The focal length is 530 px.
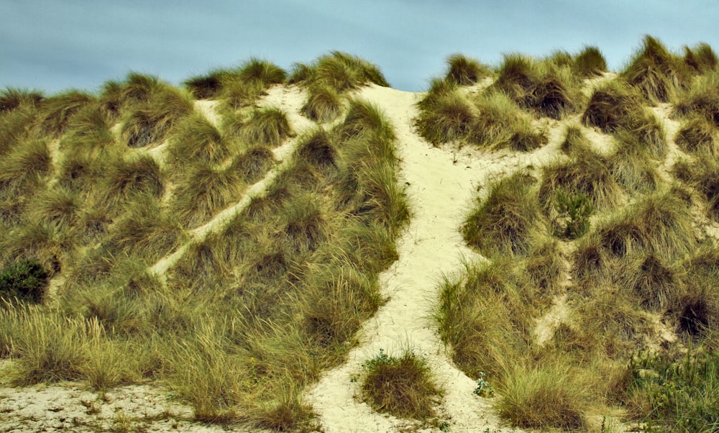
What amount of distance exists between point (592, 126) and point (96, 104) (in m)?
11.7

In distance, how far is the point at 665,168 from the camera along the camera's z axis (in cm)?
938

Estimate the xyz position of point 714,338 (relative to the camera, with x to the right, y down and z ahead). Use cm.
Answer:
(438, 151, 649)

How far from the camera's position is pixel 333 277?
24.3 ft

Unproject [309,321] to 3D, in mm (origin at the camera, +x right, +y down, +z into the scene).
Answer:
(-662, 1396, 6961)

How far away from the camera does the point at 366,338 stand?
689cm

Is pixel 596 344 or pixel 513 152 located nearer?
pixel 596 344

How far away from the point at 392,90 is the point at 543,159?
488 centimetres

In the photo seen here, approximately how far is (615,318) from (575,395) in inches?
87.0

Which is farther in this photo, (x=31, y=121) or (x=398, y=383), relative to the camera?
(x=31, y=121)

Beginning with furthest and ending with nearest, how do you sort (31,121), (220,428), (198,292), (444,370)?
(31,121)
(198,292)
(444,370)
(220,428)

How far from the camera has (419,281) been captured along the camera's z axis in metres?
7.83

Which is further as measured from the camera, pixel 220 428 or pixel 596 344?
pixel 596 344

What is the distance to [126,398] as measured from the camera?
18.1 feet

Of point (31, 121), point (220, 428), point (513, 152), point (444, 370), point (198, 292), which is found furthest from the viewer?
point (31, 121)

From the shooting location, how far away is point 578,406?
5.18 m

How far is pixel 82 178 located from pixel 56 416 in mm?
7557

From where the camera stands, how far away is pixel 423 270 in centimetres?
803

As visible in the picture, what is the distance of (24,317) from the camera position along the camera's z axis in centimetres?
738

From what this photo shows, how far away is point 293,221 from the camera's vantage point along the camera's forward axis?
358 inches

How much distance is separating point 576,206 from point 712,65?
21.6ft

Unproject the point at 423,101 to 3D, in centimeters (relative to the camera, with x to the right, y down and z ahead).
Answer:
(149, -267, 1216)

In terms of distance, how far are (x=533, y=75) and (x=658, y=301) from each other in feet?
19.8
